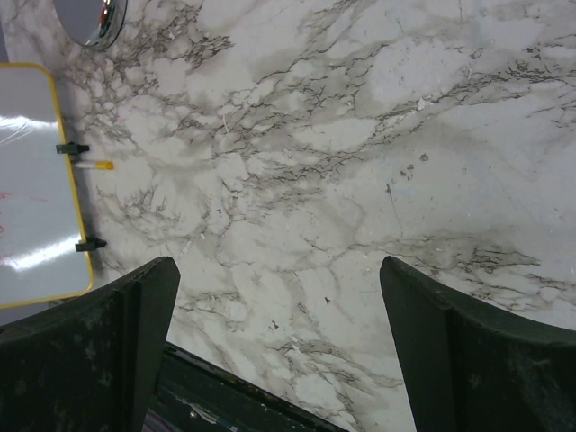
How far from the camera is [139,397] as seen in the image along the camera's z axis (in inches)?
4.36

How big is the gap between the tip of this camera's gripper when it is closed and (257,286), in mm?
242

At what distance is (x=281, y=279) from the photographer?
36.1 centimetres

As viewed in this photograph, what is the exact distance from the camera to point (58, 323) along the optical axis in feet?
0.256

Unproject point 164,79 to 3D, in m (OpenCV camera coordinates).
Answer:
(-0.144, -0.158, 0.399)

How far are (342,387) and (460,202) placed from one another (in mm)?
214

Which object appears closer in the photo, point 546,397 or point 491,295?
point 546,397

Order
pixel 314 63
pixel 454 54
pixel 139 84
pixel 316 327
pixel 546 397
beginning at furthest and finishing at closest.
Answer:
pixel 139 84 > pixel 316 327 > pixel 314 63 > pixel 454 54 > pixel 546 397

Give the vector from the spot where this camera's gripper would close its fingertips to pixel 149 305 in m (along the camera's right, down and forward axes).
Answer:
(-0.042, 0.010, -0.030)

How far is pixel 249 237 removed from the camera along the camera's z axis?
0.373 metres

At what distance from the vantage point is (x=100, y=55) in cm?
46.1

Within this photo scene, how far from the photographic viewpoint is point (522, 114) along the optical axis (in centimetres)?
21.6

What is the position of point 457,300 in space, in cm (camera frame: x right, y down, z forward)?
(4.4, 2.2, 9.2)

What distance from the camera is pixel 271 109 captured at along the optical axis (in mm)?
323

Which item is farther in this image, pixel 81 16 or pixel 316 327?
pixel 81 16

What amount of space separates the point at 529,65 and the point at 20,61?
747mm

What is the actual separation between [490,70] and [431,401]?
0.210 metres

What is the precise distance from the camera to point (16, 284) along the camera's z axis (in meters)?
0.533

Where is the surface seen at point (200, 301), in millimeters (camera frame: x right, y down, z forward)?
(-115, 105, 449)

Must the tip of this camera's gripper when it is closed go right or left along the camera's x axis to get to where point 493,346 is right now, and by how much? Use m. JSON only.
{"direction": "right", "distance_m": 0.044}

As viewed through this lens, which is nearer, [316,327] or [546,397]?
[546,397]

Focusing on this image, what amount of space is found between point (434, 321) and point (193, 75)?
1.180 ft

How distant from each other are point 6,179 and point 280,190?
0.436 metres

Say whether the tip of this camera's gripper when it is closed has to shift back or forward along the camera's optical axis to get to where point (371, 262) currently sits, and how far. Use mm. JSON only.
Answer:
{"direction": "forward", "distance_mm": 149}

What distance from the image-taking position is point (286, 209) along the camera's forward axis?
0.337m

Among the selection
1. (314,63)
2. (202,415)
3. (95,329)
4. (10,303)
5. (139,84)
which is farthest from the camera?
(10,303)

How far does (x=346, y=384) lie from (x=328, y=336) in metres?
0.051
